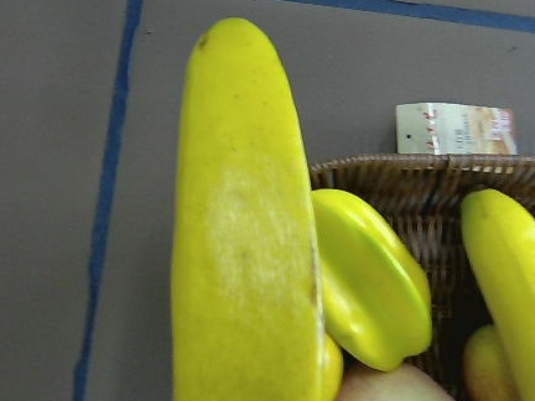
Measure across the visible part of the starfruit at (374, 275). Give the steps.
Actual size ≈ 8.7 cm
Endpoints: (367, 203), (384, 371)
Apparent size = √((384 − 367)² + (371 − 203)²) = 169 px
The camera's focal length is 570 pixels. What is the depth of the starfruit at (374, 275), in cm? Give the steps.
Distance from the camera = focal length × actual size ÷ apparent size = 570 × 8.7 ÷ 169 = 29.3 cm
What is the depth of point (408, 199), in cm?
34.3
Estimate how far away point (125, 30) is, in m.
0.38
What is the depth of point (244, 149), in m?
0.13
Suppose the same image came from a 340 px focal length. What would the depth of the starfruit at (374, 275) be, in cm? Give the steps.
Distance from the camera = focal length × actual size ÷ apparent size = 340 × 8.7 ÷ 169 = 17.5 cm
